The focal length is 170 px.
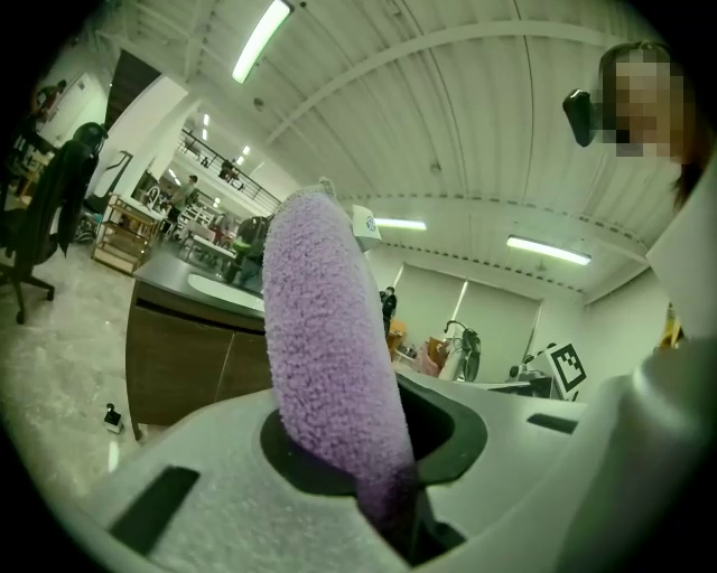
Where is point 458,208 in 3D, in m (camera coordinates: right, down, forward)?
(1.551, -1.288, 2.441)

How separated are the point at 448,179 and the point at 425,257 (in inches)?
111.19

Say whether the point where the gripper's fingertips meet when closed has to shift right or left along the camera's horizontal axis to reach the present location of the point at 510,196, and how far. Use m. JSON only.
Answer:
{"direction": "right", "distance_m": 1.916}

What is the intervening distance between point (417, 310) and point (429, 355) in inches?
61.09

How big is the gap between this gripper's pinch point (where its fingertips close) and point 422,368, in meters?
3.589

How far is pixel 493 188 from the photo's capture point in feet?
5.675

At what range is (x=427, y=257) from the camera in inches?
183.18

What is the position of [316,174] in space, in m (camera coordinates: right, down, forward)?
(-1.029, -2.431, 3.184)

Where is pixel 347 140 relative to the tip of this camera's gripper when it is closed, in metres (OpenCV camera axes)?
(-0.254, -2.239, 1.948)

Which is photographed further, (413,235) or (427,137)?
(413,235)

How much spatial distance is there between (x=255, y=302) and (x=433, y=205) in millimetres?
2992

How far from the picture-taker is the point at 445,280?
14.438 ft

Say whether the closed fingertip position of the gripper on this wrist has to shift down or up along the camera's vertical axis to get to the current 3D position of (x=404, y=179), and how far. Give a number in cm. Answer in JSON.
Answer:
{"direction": "up", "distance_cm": 177.3}

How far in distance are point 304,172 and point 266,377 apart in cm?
384.9

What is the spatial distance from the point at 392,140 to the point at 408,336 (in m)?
4.218

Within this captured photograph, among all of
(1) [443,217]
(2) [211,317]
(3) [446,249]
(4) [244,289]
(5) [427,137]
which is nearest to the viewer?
(2) [211,317]

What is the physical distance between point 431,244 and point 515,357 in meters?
3.460

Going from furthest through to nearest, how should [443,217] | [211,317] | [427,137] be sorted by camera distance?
[443,217] > [427,137] > [211,317]

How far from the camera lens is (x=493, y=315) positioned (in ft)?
11.665

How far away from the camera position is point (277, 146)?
8.129 ft

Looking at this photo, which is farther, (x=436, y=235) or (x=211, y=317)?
(x=436, y=235)

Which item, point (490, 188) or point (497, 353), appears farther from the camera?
point (497, 353)

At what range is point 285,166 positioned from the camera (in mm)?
2791

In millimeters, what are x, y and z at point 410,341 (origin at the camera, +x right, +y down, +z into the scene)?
(1221, 1465, 4288)

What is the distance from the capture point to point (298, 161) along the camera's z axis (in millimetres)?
2924

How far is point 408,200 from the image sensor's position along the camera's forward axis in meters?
2.888

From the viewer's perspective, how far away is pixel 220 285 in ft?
2.463
